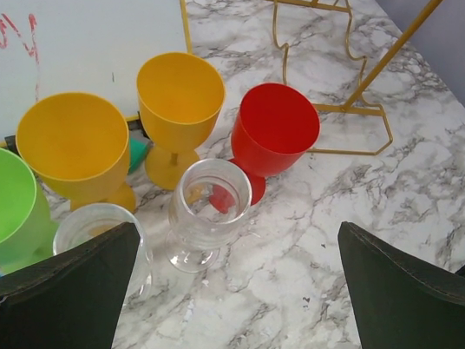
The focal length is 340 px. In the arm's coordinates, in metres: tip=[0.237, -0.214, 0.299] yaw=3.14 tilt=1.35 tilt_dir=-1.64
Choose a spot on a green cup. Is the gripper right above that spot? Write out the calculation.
Green cup: at (22, 205)
Where the gripper would land: (182, 309)
Gap right in the image ≈ -0.162 m
Gap up in the image ≈ 0.076 m
Image right, in the arm's axes = (cos(yaw), sin(yaw)) = (cos(3.14), sin(3.14)) = (-1.000, 0.002)
Image up, in the arm's axes = (-sin(yaw), cos(yaw)) = (-0.002, -1.000)
Move = gap right · image right + gap up · image up = -0.162 · (-1.000, 0.002) + 0.076 · (-0.002, -1.000) = (0.162, -0.076) m
New position = tip + move = (0.237, -0.214) + (0.162, -0.076) = (0.399, -0.290) m
Length of the move = √(0.162² + (-0.076)²) = 0.179 m
Lined up (within 0.02 m)? 0.179 ≥ 0.02, so no
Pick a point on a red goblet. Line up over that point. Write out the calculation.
Red goblet: at (277, 127)
Where the gripper would land: (182, 309)
Gap right in the image ≈ 0.080 m
Gap up in the image ≈ 0.186 m
Image right, in the arm's axes = (cos(yaw), sin(yaw)) = (cos(3.14), sin(3.14)) = (-1.000, 0.002)
Image up, in the arm's axes = (-sin(yaw), cos(yaw)) = (-0.002, -1.000)
Move = gap right · image right + gap up · image up = 0.080 · (-1.000, 0.002) + 0.186 · (-0.002, -1.000) = (-0.080, -0.186) m
New position = tip + move = (0.237, -0.214) + (-0.080, -0.186) = (0.157, -0.400) m
Length of the move = √((-0.080)² + (-0.186)²) = 0.202 m
Lined up already (within 0.02 m)? 0.202 ≥ 0.02, so no
